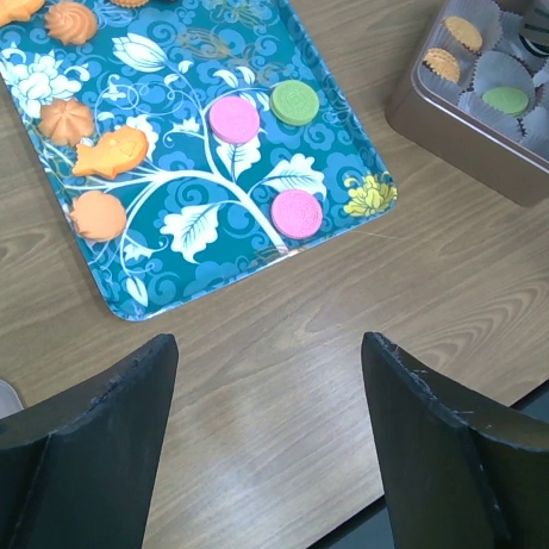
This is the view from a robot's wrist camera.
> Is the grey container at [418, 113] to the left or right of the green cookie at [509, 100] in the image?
Left.
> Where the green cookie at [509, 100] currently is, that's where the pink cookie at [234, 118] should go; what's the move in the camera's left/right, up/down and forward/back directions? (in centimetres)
Right by 26.8 cm, up by 3.9 cm, forward by 5.3 cm.
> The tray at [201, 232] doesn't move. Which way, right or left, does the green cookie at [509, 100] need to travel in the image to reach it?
Left.
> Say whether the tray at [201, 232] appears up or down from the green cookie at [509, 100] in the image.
Down.
